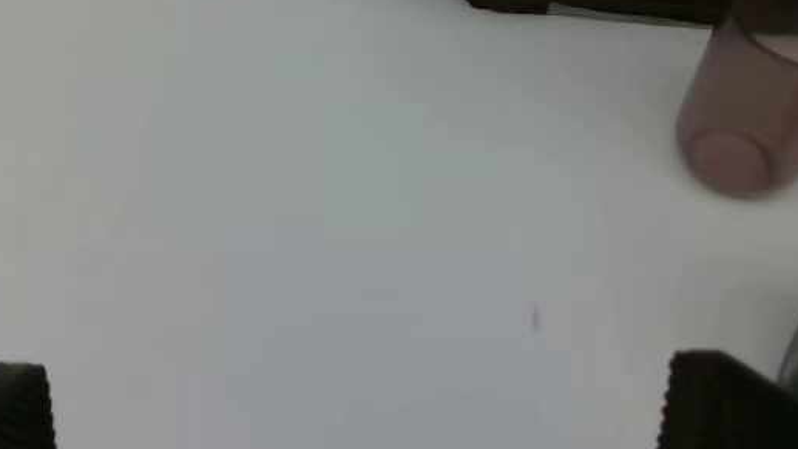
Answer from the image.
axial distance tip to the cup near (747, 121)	29 centimeters.
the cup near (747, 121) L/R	Right.
